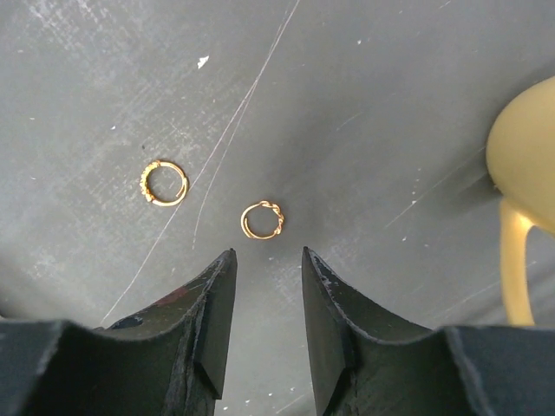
lens-to-pixel (505, 58) distance:
15.3 cm.
distance camera to pixel (375, 278):
18.8 cm.
distance from camera to pixel (355, 165):
16.7 cm.
